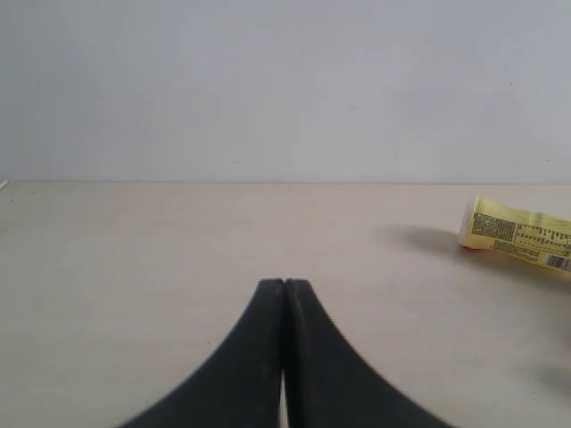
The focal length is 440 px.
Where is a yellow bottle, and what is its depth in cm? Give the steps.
Location: (517, 235)
Edges: (514, 257), (528, 210)
Span in the image = sqrt((528 - 514)**2 + (257 - 210)**2) = 49 px
True span ~ 5.7 cm
Depth = focal length * true span / span in the image = 440 * 5.7 / 49 = 51.2 cm
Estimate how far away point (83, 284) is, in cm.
47.2
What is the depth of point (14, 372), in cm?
36.4
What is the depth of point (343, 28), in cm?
60.6
